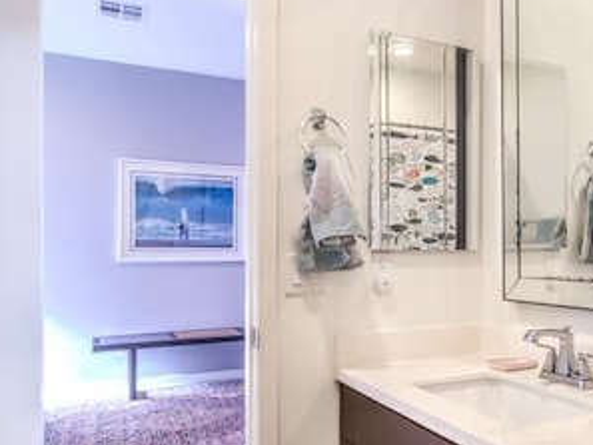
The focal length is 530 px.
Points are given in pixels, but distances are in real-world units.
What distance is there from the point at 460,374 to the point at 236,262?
3662 mm

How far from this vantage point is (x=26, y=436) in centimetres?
240

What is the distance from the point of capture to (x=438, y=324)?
5.42 ft

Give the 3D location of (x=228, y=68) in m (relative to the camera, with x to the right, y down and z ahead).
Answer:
(-0.52, -1.27, 4.76)

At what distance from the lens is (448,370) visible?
146cm

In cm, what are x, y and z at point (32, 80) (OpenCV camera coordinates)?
(-107, -58, 251)

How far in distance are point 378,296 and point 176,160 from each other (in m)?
3.54

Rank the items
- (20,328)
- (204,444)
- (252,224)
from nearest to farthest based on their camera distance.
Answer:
(252,224)
(20,328)
(204,444)

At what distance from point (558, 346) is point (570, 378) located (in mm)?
94

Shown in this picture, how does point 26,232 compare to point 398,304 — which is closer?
point 398,304

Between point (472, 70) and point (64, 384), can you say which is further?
point (64, 384)

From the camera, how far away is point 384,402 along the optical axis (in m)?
1.27

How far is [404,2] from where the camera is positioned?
1674 mm

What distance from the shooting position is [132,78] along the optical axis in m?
4.75

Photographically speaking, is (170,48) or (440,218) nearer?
(440,218)

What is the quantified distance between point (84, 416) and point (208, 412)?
0.85 meters

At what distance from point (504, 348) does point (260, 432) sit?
79cm

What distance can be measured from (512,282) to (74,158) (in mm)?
3872

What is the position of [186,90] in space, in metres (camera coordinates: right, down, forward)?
(-0.88, -1.10, 4.90)

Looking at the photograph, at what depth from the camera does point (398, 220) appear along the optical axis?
1623 millimetres

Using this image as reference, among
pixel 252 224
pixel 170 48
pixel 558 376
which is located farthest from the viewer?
pixel 170 48

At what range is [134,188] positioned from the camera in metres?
4.68

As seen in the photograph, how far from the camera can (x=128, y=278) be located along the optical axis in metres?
4.64
